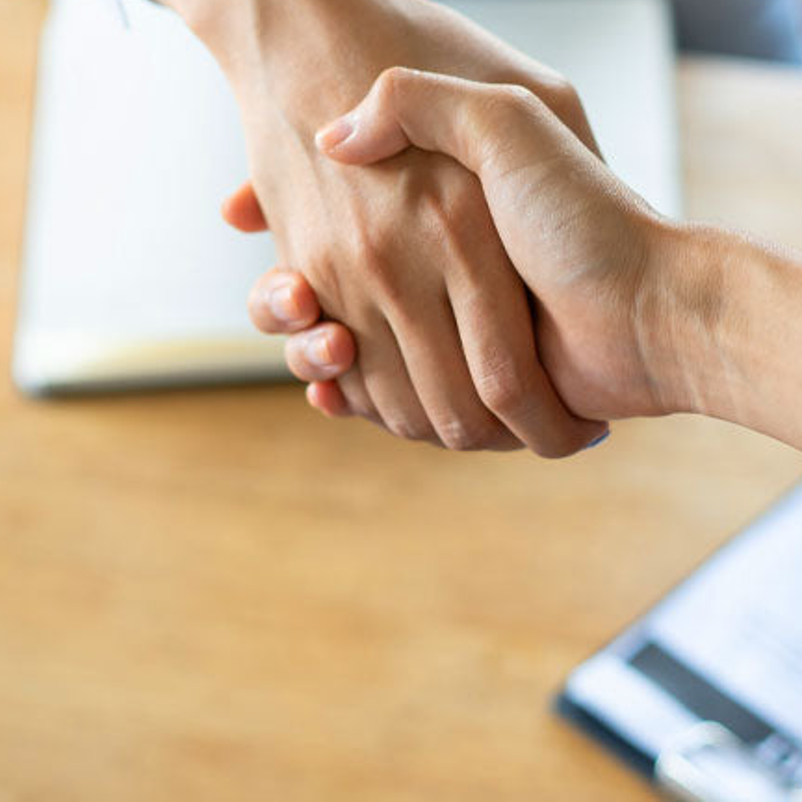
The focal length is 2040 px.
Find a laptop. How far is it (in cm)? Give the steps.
Position in the image: (186, 155)
Edges: (25, 255), (671, 32)
Size in the image = sqrt((671 - 25)^2 + (255 - 32)^2) = 683 px
Real size ≈ 29.8 cm
Distance from the camera = focal length * real size / size in the image = 2040 * 29.8 / 683 = 89.0 cm
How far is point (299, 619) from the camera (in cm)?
76.1
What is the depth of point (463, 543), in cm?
78.9
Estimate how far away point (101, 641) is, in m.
0.751
